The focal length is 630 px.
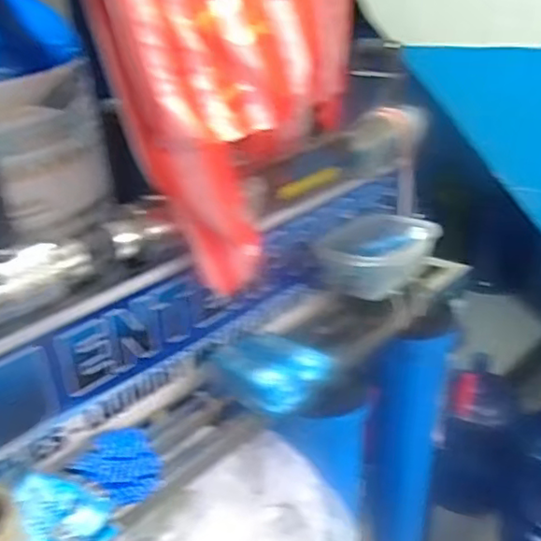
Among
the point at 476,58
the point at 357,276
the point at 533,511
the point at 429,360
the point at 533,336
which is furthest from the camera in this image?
the point at 533,336

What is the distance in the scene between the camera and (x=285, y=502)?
2.649 feet

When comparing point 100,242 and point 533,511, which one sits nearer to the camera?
point 100,242

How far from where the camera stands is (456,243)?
2.77 metres

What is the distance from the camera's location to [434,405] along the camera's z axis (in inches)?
42.32

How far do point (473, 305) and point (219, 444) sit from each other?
2.24 m

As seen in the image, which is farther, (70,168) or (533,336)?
(533,336)

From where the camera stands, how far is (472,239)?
270.5cm

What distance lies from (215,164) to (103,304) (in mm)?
183

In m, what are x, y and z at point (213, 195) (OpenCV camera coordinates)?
(-0.058, -0.072, 0.647)

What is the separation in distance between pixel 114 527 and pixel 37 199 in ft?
1.09

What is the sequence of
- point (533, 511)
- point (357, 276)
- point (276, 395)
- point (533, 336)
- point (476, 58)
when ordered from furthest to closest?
point (533, 336), point (476, 58), point (533, 511), point (357, 276), point (276, 395)

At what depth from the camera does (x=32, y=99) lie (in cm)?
65.4

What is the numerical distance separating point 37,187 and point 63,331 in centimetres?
14.9

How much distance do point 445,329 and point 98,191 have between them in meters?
0.55

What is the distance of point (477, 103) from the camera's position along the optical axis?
1.71m

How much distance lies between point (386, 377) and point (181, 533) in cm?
42.2

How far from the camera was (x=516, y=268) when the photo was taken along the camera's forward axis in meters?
2.59

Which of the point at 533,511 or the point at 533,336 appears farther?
the point at 533,336

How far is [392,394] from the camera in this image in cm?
103.5

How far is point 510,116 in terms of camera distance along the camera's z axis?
1750 mm

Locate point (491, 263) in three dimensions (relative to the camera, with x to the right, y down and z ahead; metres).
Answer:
(0.908, -0.017, 2.676)

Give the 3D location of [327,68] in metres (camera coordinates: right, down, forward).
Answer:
(0.062, -0.218, 0.741)
